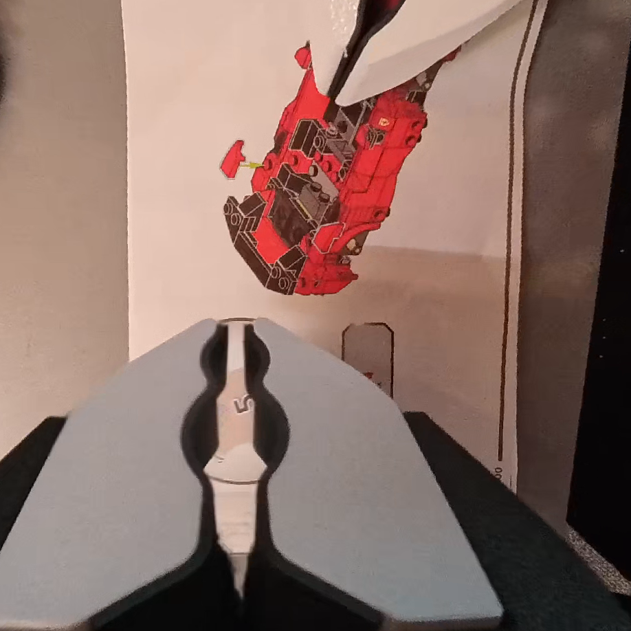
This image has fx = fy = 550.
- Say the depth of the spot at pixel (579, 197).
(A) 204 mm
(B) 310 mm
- A
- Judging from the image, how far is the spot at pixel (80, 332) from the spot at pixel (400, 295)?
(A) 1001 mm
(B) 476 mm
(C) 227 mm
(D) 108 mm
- D
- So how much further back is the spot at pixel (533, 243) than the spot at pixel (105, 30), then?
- 28 mm.
